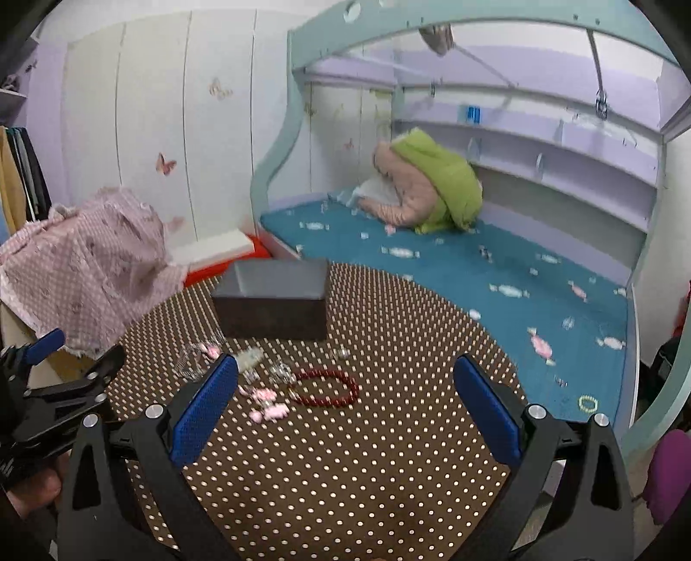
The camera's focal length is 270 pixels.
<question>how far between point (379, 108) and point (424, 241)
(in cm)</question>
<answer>The distance from point (379, 108) to point (424, 241) is 119.5 cm.</answer>
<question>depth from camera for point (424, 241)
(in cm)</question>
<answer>The camera is separated from point (424, 241) by 127.0 cm.</answer>
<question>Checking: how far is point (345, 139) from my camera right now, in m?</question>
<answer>Looking through the camera, point (345, 139) is about 1.682 m away.</answer>
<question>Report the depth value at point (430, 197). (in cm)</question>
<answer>The distance from the camera to point (430, 197) is 126.2 cm.</answer>
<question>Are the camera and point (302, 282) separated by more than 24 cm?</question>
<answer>Yes.</answer>
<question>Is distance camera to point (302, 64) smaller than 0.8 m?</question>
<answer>No.</answer>
